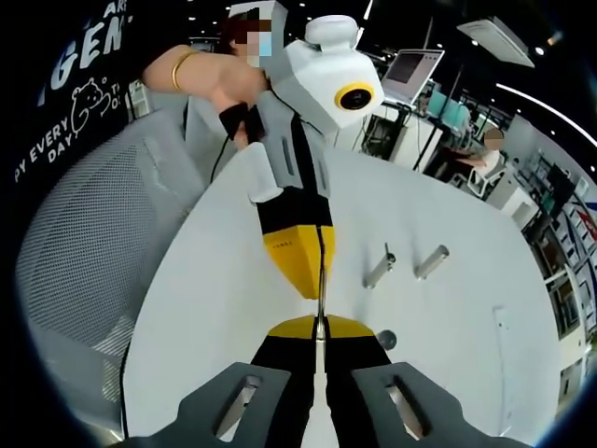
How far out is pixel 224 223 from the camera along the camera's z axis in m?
0.266

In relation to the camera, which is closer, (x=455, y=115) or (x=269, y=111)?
(x=269, y=111)

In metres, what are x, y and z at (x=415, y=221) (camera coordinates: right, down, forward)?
(0.209, -0.013, 0.358)

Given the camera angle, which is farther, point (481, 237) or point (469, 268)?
point (481, 237)

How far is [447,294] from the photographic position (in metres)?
0.252

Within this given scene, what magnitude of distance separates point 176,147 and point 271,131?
0.256 m

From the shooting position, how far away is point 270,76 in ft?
0.325

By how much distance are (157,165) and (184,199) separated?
0.075 m

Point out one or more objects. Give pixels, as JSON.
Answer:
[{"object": "mesh chair", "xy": [94, 243]}, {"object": "cotter pin", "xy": [321, 302]}]

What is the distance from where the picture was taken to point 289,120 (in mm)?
117

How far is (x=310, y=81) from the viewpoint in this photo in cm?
9.4

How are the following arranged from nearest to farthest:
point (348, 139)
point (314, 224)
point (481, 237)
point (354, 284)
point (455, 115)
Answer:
point (314, 224), point (354, 284), point (481, 237), point (455, 115), point (348, 139)

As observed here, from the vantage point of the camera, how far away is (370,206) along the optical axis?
1.176ft

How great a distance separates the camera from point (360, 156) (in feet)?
1.658

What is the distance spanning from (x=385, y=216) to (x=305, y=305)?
0.228 meters

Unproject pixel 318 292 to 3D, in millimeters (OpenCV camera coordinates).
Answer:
(5, 39, 117)

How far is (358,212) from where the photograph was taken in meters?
0.340

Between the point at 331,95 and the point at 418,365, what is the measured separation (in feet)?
0.948
